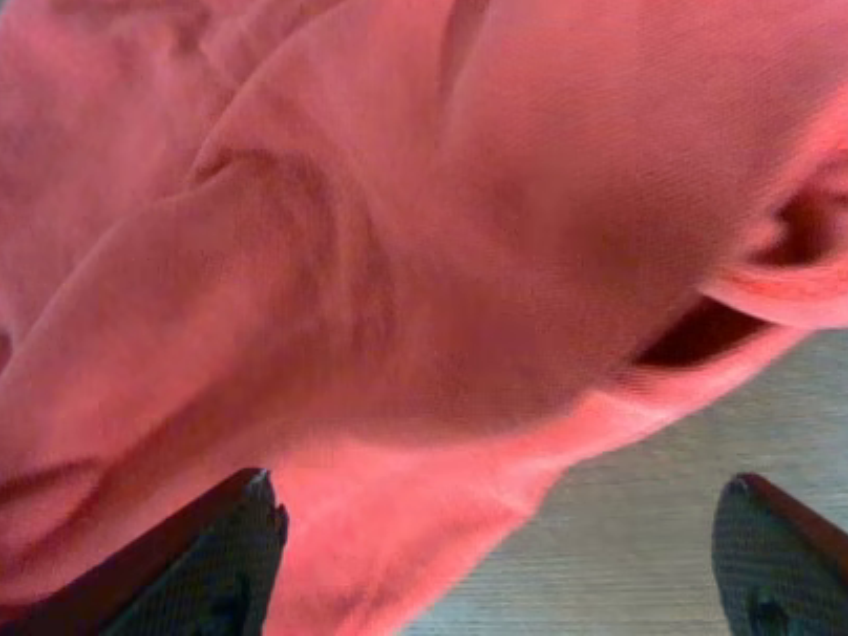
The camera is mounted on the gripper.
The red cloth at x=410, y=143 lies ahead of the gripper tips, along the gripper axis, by 6.6 cm.
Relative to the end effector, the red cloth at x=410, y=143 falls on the left.
